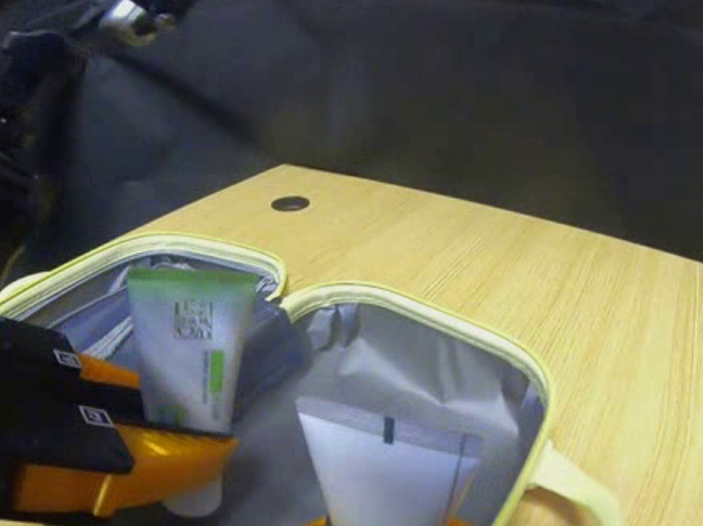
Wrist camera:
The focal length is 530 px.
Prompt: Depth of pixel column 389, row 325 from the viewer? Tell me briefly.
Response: Along the camera's viewing axis, pixel column 389, row 325 is 395 mm out.

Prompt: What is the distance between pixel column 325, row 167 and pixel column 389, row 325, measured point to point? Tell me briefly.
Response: The 3D distance between pixel column 325, row 167 and pixel column 389, row 325 comes to 465 mm.

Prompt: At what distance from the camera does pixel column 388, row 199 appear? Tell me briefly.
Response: Seen from the camera, pixel column 388, row 199 lies at a depth of 723 mm.

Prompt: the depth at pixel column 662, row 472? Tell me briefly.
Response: The distance from the camera to pixel column 662, row 472 is 288 mm.

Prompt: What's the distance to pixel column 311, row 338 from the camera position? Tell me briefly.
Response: The z-distance from the camera to pixel column 311, row 338 is 402 mm.

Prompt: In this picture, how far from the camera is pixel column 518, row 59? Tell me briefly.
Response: The distance from the camera to pixel column 518, row 59 is 515 mm.

